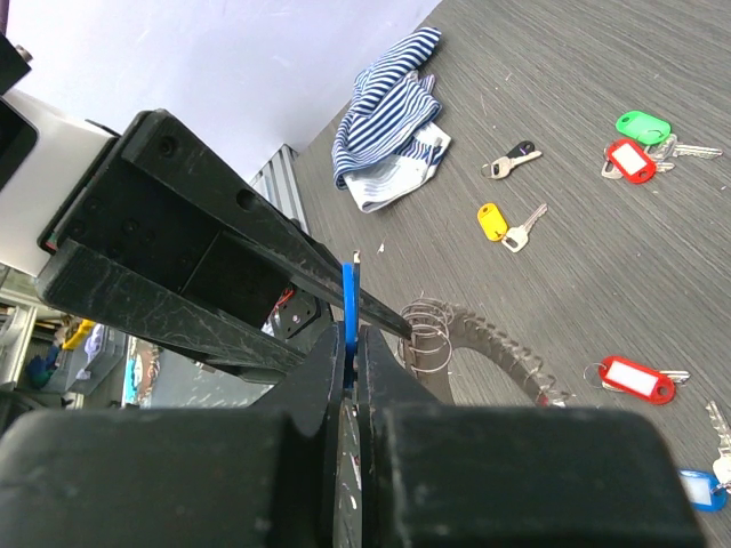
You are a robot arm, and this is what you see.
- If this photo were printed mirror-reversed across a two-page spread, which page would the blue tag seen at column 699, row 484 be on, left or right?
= left
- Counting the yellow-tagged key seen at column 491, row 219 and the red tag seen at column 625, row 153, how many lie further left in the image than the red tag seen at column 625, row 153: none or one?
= one
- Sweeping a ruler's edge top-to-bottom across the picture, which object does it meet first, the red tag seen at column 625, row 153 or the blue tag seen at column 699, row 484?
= the red tag
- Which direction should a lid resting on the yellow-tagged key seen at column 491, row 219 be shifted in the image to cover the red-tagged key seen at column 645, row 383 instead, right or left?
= right
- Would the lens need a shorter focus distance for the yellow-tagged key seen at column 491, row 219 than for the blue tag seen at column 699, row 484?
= no
